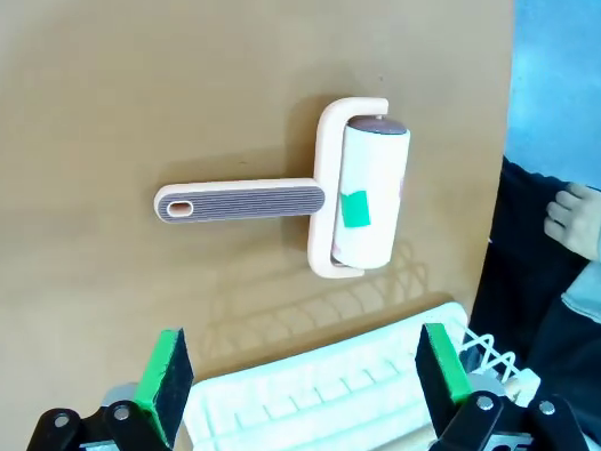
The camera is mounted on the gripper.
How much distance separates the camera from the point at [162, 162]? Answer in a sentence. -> Along the camera's viewing axis, the point at [162, 162] is 24.9 cm out.
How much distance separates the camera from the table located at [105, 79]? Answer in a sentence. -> Along the camera's viewing axis, the table located at [105, 79] is 21.3 cm out.
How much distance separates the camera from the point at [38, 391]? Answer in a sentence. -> Along the camera's viewing axis, the point at [38, 391] is 27.9 cm out.
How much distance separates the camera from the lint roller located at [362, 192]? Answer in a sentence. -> Along the camera's viewing axis, the lint roller located at [362, 192] is 27.0 cm out.
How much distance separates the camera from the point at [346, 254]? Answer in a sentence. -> Along the camera's viewing axis, the point at [346, 254] is 29.4 cm out.
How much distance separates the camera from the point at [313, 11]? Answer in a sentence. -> Along the camera's viewing axis, the point at [313, 11] is 24.3 cm out.
